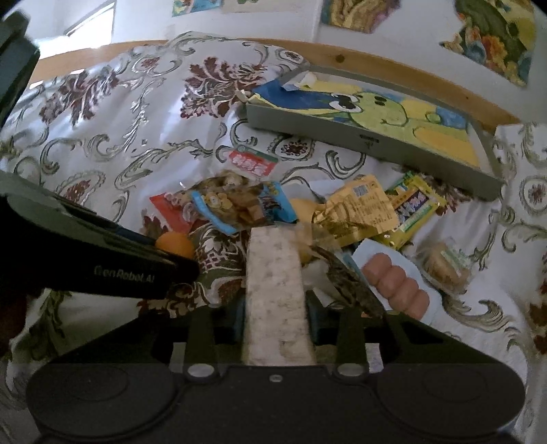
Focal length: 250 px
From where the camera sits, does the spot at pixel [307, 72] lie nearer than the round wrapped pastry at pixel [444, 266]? nope
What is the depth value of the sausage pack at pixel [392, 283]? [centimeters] approximately 16.8 centimeters
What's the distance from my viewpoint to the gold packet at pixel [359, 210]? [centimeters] approximately 20.9 centimeters
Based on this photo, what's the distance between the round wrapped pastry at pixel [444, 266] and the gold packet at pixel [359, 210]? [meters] approximately 0.092 meters
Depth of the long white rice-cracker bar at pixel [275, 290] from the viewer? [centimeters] approximately 12.6 centimeters
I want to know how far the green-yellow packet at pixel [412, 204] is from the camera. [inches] approximately 8.8 inches
